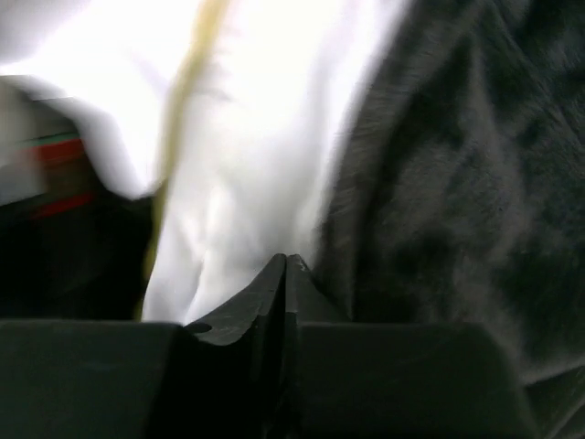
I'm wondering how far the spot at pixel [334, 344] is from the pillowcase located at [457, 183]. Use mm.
About 177 millimetres
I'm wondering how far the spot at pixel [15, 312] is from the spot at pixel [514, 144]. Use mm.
About 227 millimetres
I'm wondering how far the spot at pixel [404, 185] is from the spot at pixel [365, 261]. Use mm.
About 45 millimetres
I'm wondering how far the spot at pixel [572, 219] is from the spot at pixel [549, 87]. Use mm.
About 73 millimetres
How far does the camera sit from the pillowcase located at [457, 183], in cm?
About 18.6 centimetres
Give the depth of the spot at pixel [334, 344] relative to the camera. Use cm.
About 3.2 centimetres
